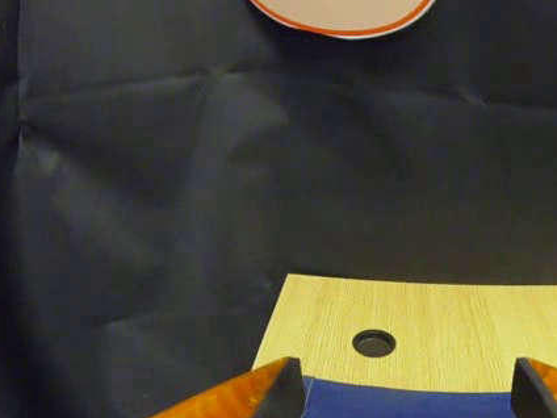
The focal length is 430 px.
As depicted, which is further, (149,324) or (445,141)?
(149,324)

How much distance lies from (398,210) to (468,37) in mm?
243

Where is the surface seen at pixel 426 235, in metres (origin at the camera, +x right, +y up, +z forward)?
(0.182, -0.040, 0.498)

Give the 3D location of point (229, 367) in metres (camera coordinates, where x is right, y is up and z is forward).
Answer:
(-0.091, -0.278, 0.620)

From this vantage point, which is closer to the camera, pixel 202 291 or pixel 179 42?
pixel 179 42

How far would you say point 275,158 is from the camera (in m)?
0.489

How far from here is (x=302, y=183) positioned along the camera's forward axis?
0.500 meters

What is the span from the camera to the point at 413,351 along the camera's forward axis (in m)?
0.436

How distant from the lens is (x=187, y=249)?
1.852ft

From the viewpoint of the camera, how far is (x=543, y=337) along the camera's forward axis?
41.1cm

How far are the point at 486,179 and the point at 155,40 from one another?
0.420m

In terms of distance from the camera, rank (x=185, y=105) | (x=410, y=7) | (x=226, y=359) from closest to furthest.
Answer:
(x=410, y=7) < (x=185, y=105) < (x=226, y=359)

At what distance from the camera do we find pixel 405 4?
1.128 ft

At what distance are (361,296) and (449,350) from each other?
14.7 cm

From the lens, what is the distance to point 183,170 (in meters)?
0.510

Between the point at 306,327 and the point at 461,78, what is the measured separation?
0.371 meters

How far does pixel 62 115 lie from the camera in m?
0.478

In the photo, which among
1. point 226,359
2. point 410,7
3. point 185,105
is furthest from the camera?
point 226,359

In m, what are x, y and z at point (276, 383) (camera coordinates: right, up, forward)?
(-0.005, -0.072, 0.145)

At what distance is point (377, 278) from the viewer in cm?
55.7

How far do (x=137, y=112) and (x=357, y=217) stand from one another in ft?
1.003

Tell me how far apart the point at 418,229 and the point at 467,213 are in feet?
0.213

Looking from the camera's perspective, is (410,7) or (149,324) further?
(149,324)
